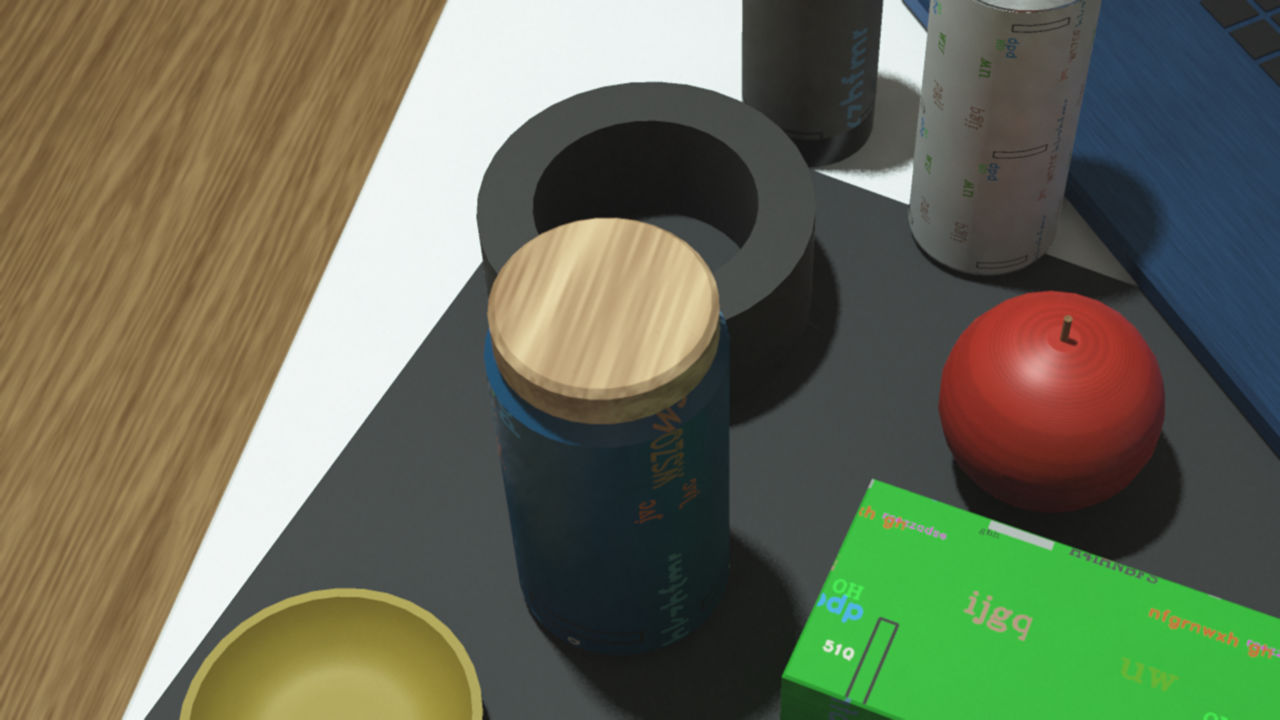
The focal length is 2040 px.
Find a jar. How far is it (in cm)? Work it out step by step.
Pixel: (613, 432)
Edges: (497, 438), (729, 434)
Size in pixels = sqrt((729 - 497)**2 + (438 - 434)**2) = 232 px
Real size ~ 6.5 cm
Distance from the camera = focal length * real size / size in pixels = 2040 * 6.5 / 232 = 57.2 cm
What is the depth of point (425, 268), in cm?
73.6
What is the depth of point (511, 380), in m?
0.542
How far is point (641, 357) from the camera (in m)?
0.533
